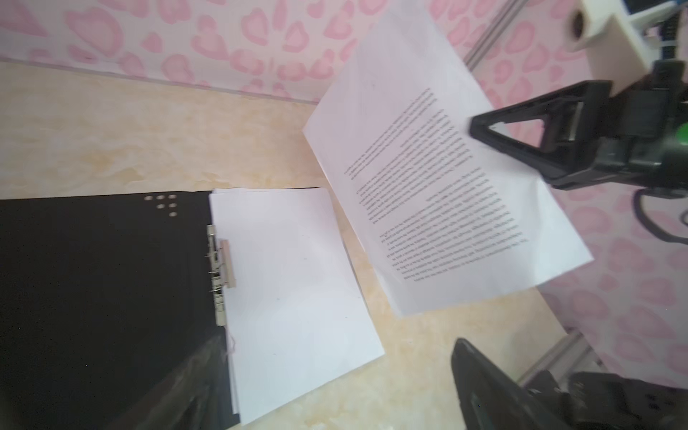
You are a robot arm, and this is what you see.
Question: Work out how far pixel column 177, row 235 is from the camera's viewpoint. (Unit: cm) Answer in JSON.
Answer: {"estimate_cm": 34.6}

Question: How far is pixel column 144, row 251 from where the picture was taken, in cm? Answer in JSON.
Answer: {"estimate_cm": 32.0}

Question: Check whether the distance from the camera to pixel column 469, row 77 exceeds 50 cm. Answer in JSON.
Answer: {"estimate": false}

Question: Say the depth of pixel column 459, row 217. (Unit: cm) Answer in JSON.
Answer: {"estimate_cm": 24.6}

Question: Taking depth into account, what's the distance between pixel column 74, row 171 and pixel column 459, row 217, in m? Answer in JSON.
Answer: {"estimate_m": 0.503}

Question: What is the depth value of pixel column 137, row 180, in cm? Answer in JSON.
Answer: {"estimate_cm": 36.5}

